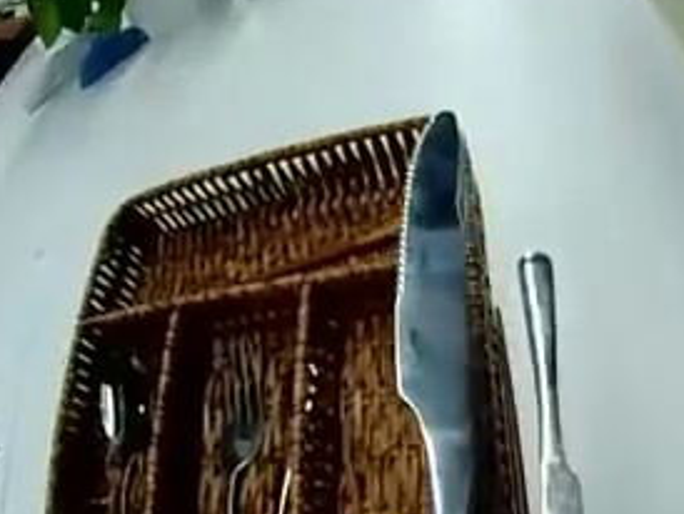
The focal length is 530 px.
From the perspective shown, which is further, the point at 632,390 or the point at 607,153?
the point at 607,153

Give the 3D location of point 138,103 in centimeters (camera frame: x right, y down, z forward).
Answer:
(-24.1, -18.4, 57.0)

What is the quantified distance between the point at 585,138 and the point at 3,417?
0.51m

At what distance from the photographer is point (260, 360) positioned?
29.7 cm

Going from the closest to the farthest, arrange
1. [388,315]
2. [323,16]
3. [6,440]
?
[388,315]
[6,440]
[323,16]

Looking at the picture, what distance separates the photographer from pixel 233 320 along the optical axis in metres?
0.30

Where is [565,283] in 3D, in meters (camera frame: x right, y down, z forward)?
(0.119, 0.012, 0.264)

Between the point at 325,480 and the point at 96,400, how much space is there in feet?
0.57

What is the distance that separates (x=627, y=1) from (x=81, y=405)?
0.54 m

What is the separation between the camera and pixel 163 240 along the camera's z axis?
0.39 meters

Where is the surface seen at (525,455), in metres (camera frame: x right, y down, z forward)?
(0.084, 0.092, 0.222)

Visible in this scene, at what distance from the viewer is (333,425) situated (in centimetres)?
25.2

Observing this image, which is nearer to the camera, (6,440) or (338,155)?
(338,155)

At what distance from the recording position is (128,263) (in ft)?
1.22

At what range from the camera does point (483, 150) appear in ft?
1.11

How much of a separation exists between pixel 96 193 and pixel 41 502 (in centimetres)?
29.8

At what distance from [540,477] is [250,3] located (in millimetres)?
629

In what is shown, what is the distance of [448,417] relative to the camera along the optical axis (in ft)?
0.39

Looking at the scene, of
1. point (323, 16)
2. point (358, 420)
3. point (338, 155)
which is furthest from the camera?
point (323, 16)

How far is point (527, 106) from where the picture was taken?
1.148 ft

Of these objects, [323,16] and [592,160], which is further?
[323,16]

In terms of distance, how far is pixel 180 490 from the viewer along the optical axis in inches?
10.09

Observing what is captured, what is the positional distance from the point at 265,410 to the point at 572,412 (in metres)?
0.16
